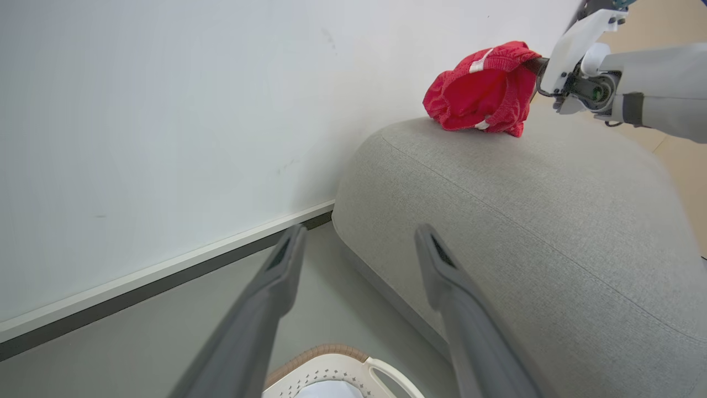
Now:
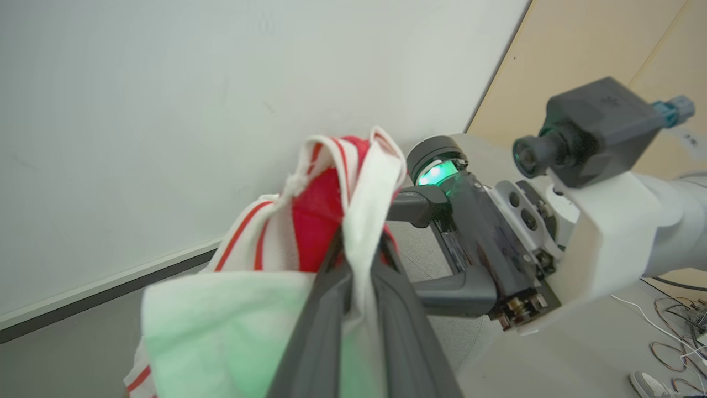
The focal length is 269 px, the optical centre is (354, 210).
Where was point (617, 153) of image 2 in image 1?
moved
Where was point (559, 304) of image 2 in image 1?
moved
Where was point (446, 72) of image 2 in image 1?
[528, 15]
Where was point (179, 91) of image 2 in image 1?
out of view
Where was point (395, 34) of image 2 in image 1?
out of view
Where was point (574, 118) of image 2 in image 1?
moved
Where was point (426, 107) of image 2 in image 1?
hidden
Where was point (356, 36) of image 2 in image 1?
out of view
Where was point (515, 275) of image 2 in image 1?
moved
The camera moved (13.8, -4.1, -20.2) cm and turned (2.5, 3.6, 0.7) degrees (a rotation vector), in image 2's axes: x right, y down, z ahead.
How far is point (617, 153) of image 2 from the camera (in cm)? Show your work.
Match in image 1: it moved, so can't triangulate
Estimated depth ≈ 10.2 cm
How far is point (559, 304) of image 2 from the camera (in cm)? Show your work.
Match in image 1: it moved, so can't triangulate
Estimated depth ≈ 13.5 cm
